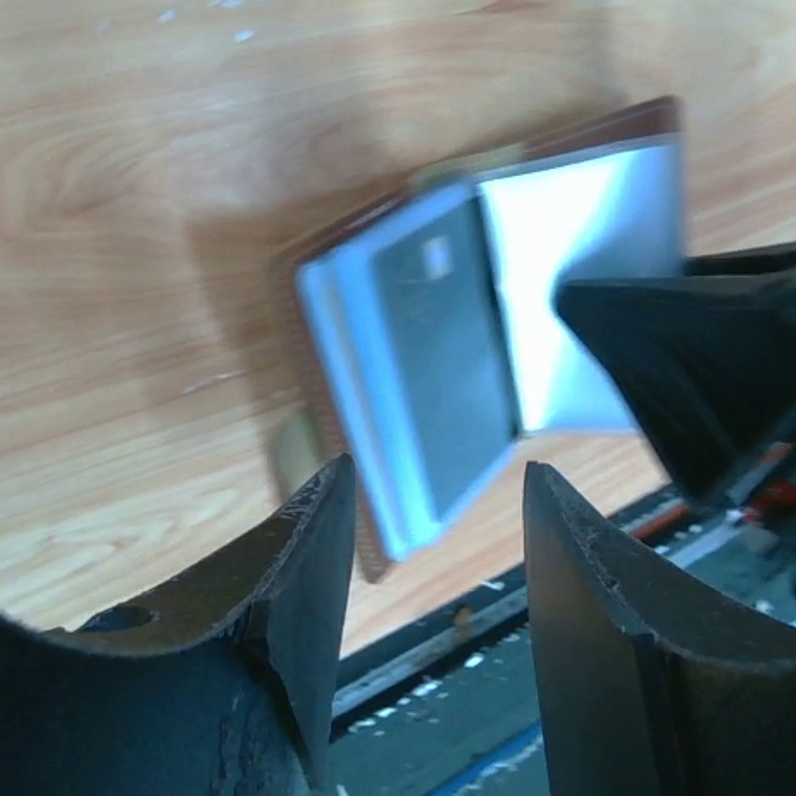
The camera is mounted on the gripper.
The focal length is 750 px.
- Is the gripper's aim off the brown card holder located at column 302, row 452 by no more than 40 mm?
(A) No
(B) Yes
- A
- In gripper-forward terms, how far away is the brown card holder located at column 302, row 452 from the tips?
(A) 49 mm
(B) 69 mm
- A
